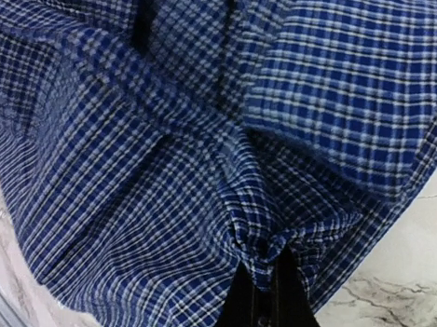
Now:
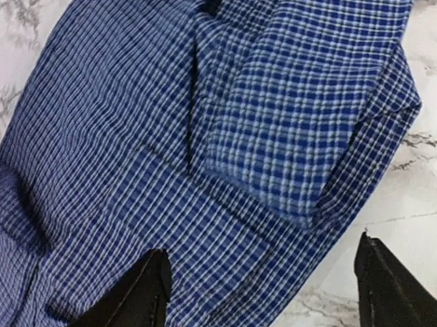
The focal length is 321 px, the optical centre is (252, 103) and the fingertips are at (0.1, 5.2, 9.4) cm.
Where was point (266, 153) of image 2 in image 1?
[338, 98]
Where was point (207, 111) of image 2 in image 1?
[248, 48]
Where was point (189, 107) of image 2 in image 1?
[223, 44]
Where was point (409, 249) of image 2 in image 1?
out of view
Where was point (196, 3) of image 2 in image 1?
out of view
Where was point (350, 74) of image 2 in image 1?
out of view
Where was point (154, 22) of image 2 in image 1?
out of view
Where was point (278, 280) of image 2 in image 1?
[327, 265]
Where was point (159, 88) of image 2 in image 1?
[186, 20]
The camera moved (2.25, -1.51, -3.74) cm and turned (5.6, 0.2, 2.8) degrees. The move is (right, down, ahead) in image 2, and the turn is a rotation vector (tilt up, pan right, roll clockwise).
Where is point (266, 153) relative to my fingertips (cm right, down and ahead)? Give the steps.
Match in image 1: (338, 98)
Lens distortion: small
Without the rotation = (338, 98) rotated by (-5.6, -0.2, -2.8) degrees = (337, 125)
Parallax in x = 337 − 266 = 71 px
Pixels from centre = 337 − 252 = 85 px
Depth = (focal length × move right − pixels from centre × move ahead) / parallax = (321 × 2.25 − 85 × (-3.74)) / 71 = (722.25 − (-317.9)) / 71 = 1040.15 / 71 = 14.7 cm
Right of the camera = (x − centre x) × depth / focal length = (266 − 252) × 14.7 / 321 = 0.6 cm
Down from the camera = (y − centre y) × depth / focal length = (153 − 103) × 14.7 / 321 = 2.3 cm
Offset = (right, down, depth) − fingertips = (0.6, 2.3, 14.7) − (0.1, 5.2, 9.4) = (0.5, -2.9, 5.3) cm
Would closing now pinch that exact spot? no
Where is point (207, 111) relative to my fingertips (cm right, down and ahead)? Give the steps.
Match in image 1: (248, 48)
Lens distortion: small
Without the rotation = (248, 48) rotated by (-5.6, -0.2, -2.8) degrees = (245, 80)
Parallax in x = 245 − 207 = 38 px
Pixels from centre = 245 − 252 = -7 px
Depth = (focal length × move right − pixels from centre × move ahead) / parallax = (321 × 2.25 − (-7) × (-3.74)) / 38 = (722.25 − 26.18) / 38 = 696.07 / 38 = 18.3 cm
Right of the camera = (x − centre x) × depth / focal length = (207 − 252) × 18.3 / 321 = -2.6 cm
Down from the camera = (y − centre y) × depth / focal length = (111 − 103) × 18.3 / 321 = 0.5 cm
Offset = (right, down, depth) − fingertips = (-2.6, 0.5, 18.3) − (0.1, 5.2, 9.4) = (-2.7, -4.7, 8.9) cm
Would closing now pinch that exact spot? no
